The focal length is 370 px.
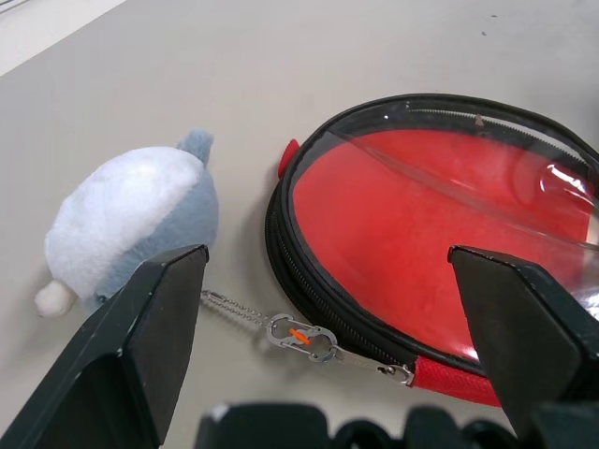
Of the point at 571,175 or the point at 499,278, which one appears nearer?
the point at 499,278

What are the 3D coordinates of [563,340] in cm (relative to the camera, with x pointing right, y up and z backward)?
(4.5, -1.9, -6.2)

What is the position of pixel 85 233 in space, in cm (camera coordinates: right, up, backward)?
(-8.3, -0.3, -14.4)

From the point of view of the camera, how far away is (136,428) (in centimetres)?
6.5

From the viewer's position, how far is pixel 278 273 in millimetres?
176

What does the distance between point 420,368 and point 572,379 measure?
7.5cm

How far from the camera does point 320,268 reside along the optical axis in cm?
16.3

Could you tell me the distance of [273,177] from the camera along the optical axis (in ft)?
0.756

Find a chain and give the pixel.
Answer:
[235, 306]

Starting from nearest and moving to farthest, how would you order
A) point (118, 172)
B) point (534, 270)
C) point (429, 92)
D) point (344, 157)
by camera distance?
point (534, 270) → point (118, 172) → point (344, 157) → point (429, 92)

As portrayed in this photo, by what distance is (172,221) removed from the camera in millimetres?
153

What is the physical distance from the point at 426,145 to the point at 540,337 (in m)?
0.168

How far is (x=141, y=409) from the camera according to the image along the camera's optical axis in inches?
2.53

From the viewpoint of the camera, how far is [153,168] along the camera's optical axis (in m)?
0.157

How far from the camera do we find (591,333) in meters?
0.061

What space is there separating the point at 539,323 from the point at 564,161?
193 millimetres

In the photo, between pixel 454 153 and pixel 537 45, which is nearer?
pixel 454 153

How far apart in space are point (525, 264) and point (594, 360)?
0.94 inches
